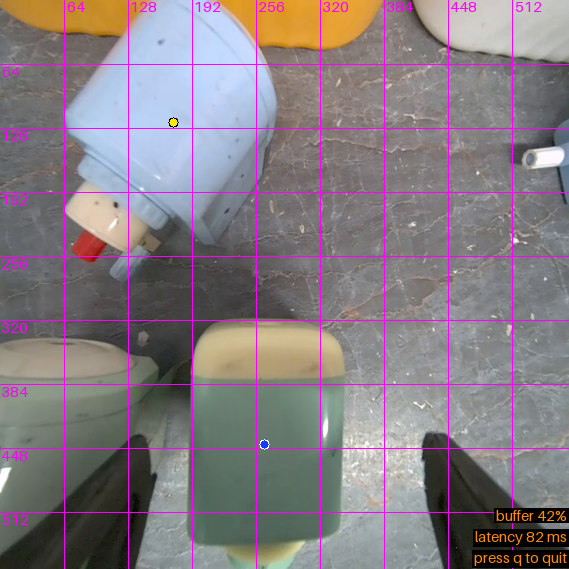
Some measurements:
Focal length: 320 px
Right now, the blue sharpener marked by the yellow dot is 4 inches from the gripper tips.
